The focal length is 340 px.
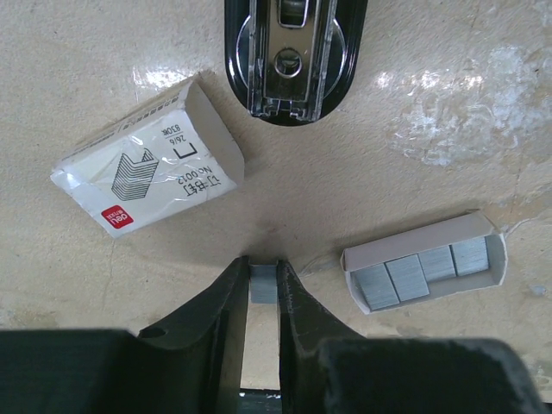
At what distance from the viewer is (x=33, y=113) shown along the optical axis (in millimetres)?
112

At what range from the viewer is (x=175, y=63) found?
100 mm

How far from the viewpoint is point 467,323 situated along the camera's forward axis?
0.168m

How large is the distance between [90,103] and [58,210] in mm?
54

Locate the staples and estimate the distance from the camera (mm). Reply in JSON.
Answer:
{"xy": [263, 287], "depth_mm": 151}

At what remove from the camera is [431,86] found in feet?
0.327

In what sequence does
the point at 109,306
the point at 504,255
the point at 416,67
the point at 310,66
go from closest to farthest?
the point at 310,66 < the point at 416,67 < the point at 504,255 < the point at 109,306

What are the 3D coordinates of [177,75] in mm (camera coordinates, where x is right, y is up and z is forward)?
(-32, 41, 102)

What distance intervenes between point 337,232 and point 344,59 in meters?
0.069

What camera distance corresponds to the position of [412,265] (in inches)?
5.06

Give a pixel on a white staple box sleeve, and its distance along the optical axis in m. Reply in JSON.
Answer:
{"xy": [147, 177], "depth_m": 0.105}

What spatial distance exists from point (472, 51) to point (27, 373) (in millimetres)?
116

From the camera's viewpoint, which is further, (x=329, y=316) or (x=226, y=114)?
(x=226, y=114)

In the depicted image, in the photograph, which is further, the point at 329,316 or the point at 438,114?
the point at 438,114

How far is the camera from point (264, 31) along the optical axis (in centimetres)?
6.9

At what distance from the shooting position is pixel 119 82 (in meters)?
0.104

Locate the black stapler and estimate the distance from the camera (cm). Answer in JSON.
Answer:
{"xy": [293, 60], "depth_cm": 7.2}

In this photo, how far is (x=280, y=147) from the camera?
115 mm

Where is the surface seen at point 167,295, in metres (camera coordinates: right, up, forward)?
(-0.057, -0.043, 0.167)

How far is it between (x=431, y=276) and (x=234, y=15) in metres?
0.117
